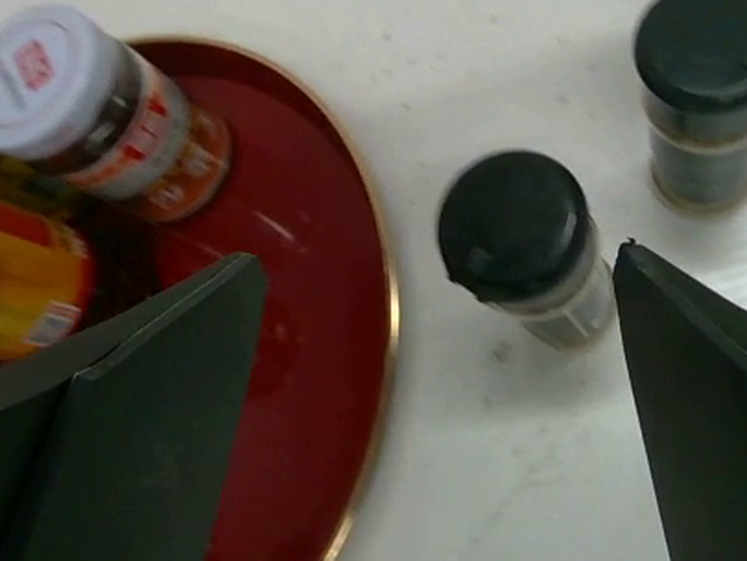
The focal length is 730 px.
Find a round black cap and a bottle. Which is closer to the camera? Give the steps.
Round black cap: pixel (513, 222), depth: about 18.8 cm
Bottle: pixel (61, 96), depth: about 26.1 cm
Compare the depths: 18.8 < 26.1
Answer: round black cap
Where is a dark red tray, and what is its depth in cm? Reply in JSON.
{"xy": [296, 203], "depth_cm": 33.0}
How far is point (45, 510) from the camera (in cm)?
7.3
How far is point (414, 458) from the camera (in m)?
0.278
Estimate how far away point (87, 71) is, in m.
0.263
